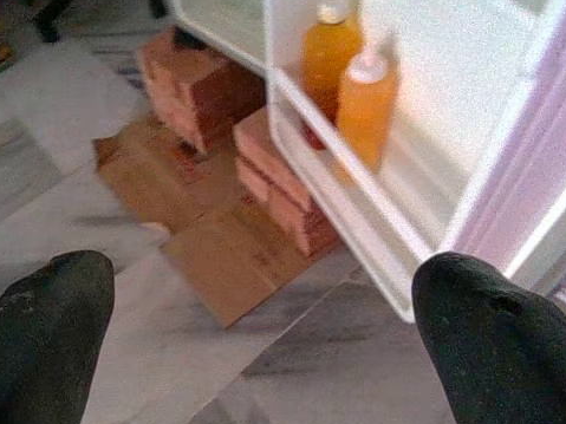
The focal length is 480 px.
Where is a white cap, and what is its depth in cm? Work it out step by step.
Position in the image: (334, 7)
Endpoints: (318, 9), (349, 9)
Size in pixels = 349 - 318 = 31 px
Real size ~ 3.3 cm
Distance = focal length * real size / size in pixels = 480 * 3.3 / 31 = 51.1 cm
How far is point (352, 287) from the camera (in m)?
0.88
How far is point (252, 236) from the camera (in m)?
0.95
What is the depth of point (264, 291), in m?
0.89
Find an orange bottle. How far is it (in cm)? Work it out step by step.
Position in the image: (369, 84)
Endpoints: (339, 100), (392, 112)
Size in pixels = sqrt((392 - 339)**2 + (112 - 100)**2) = 54 px
Real size ~ 5.9 cm
Distance = focal length * real size / size in pixels = 480 * 5.9 / 54 = 52.4 cm
